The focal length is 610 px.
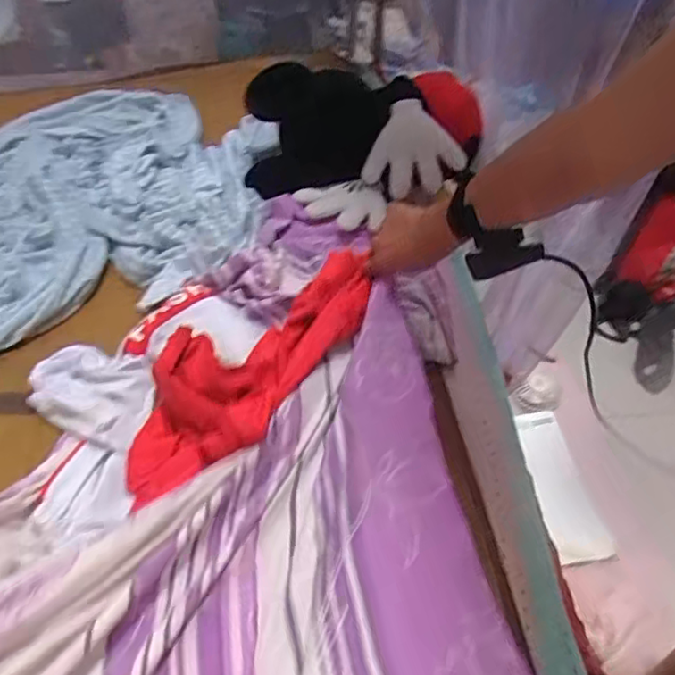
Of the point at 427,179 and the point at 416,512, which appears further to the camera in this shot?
the point at 427,179

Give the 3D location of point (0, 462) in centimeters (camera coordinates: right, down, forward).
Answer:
(-39.5, 14.7, 72.0)

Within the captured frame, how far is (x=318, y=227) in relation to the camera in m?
0.973

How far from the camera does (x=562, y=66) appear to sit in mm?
1580

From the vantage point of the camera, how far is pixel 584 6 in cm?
150.0

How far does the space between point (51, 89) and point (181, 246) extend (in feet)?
2.037

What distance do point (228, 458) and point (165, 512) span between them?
77 millimetres

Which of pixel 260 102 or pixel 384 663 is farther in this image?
pixel 260 102

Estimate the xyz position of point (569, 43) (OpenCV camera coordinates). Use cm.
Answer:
(57.8, -73.4, 153.4)

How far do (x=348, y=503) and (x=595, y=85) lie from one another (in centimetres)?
149.1

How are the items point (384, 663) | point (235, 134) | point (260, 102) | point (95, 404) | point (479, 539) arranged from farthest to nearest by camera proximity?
point (235, 134)
point (260, 102)
point (95, 404)
point (479, 539)
point (384, 663)

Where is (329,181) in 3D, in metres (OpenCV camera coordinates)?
(-0.014, -0.255, 1.006)

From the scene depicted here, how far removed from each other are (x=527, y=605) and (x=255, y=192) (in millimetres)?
692

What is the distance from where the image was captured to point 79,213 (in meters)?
0.913

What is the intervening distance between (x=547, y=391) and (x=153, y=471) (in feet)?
2.694

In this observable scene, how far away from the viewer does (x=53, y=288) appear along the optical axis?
82.9 cm

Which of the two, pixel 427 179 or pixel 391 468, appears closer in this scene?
pixel 391 468

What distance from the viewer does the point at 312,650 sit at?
21.53 inches

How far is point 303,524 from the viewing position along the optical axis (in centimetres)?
60.3

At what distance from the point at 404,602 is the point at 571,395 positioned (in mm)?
738

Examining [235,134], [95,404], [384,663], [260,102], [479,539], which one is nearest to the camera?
[384,663]

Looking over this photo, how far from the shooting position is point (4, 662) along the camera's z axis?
0.529 m

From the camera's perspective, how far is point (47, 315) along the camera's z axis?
812mm
